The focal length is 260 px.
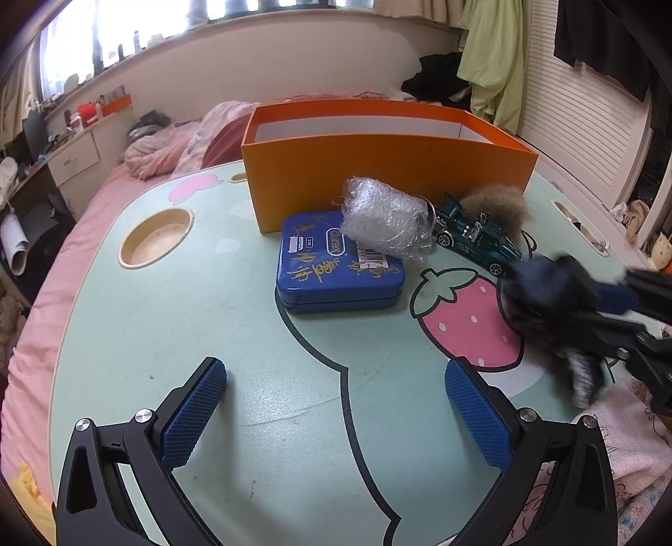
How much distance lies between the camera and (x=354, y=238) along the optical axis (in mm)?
124

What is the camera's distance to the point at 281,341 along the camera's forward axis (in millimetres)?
124

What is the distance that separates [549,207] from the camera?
0.226m

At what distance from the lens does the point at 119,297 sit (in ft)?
0.459

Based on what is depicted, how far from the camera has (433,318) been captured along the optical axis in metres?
0.132

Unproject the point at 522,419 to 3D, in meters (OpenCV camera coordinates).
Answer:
(0.058, 0.042, 0.057)

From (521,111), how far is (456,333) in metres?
1.220

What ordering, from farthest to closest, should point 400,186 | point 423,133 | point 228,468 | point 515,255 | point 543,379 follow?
point 423,133 → point 400,186 → point 515,255 → point 543,379 → point 228,468

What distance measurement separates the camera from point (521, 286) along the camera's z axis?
4.21 inches

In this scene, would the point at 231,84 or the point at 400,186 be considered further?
the point at 231,84

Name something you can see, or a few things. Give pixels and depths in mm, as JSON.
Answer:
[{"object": "teal toy car", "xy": [475, 235], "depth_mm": 151}, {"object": "brown fur ball", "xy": [500, 206], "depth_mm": 143}, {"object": "table", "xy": [210, 336], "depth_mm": 125}, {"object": "orange box", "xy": [391, 172], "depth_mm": 158}, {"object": "blue tin", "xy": [336, 261], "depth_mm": 128}]

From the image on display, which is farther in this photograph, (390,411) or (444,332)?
(444,332)

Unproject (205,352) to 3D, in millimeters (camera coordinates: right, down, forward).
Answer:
(-67, 34, 118)

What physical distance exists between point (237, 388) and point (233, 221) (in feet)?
0.429

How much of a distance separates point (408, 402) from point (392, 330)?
0.124 feet

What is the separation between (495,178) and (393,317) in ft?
0.482

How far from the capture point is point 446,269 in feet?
0.508

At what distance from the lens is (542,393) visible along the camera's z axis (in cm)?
9.8
